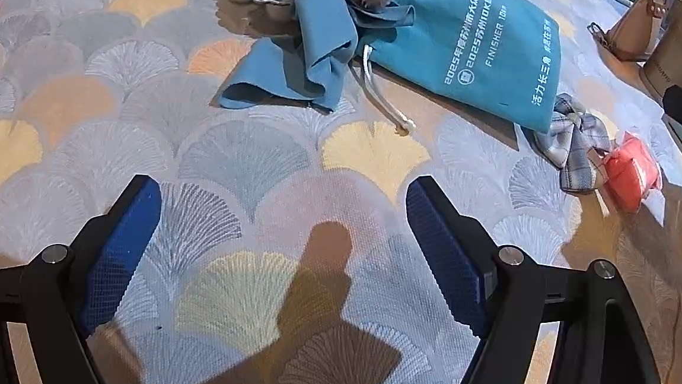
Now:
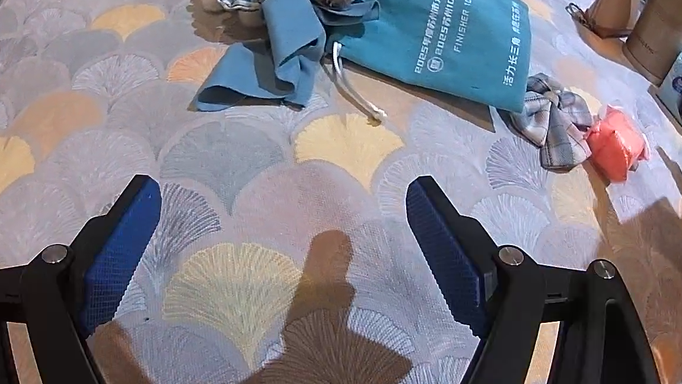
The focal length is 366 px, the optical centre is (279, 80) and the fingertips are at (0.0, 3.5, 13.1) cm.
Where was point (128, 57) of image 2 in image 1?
[146, 43]
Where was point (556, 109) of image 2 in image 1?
[578, 131]
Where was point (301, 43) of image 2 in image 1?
[335, 45]
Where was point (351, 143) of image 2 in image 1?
[378, 152]
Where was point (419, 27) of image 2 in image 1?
[452, 36]
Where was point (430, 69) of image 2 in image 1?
[460, 81]
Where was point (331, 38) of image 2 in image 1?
[363, 41]
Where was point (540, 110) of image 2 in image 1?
[563, 131]
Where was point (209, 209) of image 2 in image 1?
[230, 214]
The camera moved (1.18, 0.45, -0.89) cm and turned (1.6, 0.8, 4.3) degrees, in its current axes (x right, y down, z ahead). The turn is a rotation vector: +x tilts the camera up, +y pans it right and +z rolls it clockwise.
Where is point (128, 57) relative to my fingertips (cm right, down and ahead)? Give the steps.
Match in image 1: (146, 43)
Lens distortion: too large to triangulate
Depth ≈ 21.6 cm
Right of the camera ≈ -9.5 cm
Down from the camera ≈ -1.4 cm
From the fingertips = (right, down, depth) - fingertips = (-9.5, -1.4, 21.6) - (0.0, 3.5, 13.1) = (-9.5, -4.9, 8.5) cm
Between the fingers? no
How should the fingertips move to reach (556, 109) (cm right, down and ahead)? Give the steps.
Match in image 1: (578, 131)
Lens distortion: too large to triangulate
Depth ≈ 17.5 cm
Right of the camera ≈ 16.8 cm
Down from the camera ≈ 1.8 cm
From the fingertips = (right, down, depth) - fingertips = (16.8, 1.8, 17.5) - (0.0, 3.5, 13.1) = (16.8, -1.7, 4.4) cm
Between the fingers? no
